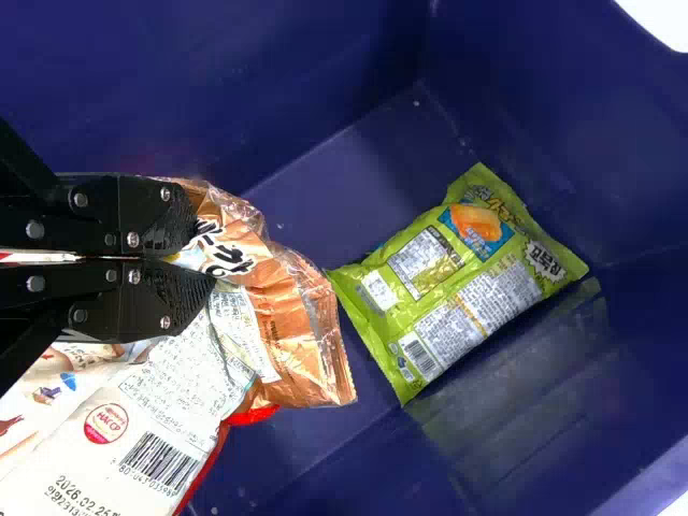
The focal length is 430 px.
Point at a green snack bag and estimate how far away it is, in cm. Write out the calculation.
Pixel: (462, 280)
Edges: (362, 340), (532, 218)
Apparent size = √((532 − 362)² + (340 − 218)²) = 209 px
Physical size ≈ 13.7 cm
Distance = focal length × physical size ÷ apparent size = 430 × 13.7 ÷ 209 = 28.2 cm
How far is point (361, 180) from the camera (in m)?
0.299
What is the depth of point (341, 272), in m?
0.276
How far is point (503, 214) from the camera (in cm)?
27.3
